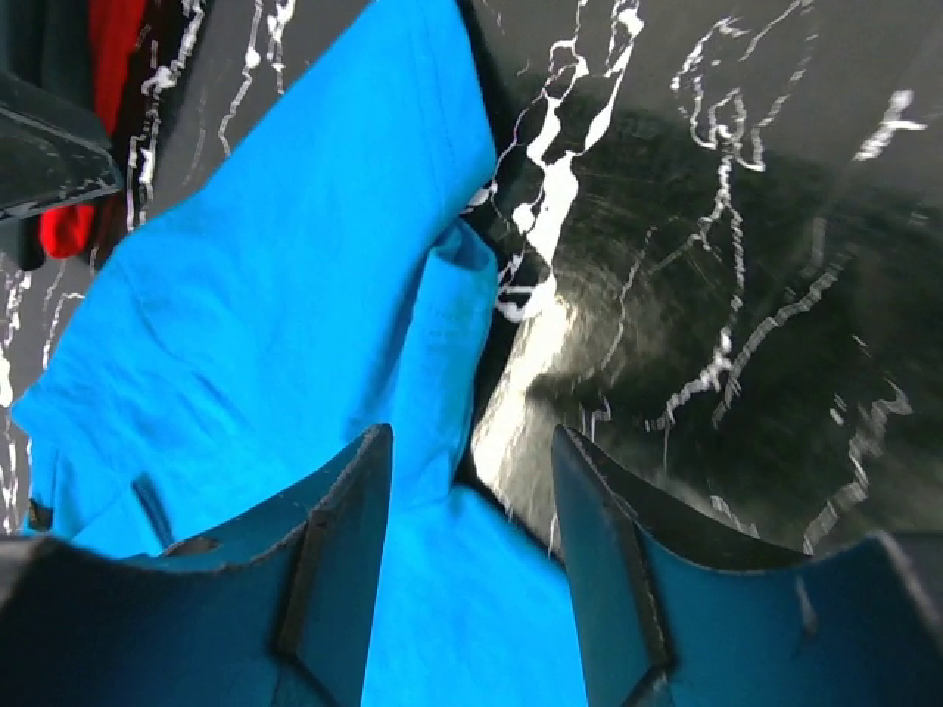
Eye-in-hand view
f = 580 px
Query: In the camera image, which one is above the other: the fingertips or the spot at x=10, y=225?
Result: the spot at x=10, y=225
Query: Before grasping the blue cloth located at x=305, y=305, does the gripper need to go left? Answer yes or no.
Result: yes
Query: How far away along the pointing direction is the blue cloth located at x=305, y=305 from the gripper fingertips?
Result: 7.3cm
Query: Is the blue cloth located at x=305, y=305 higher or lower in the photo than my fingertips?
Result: higher
